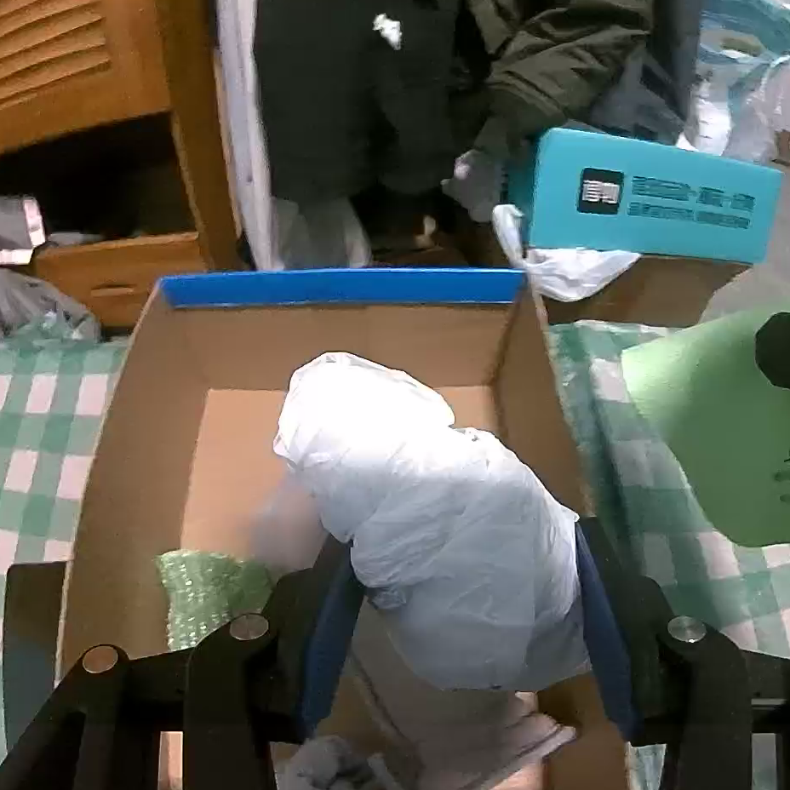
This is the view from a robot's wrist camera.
Q1. If you push the green bubbly pouch toward the centre of the photo, on which side of it are you, right or left?
A1. Left

Q2. Which way, right or left, should the robot turn its wrist to bring the green cloth at 766,432 to the middle of the picture?
A2. Right

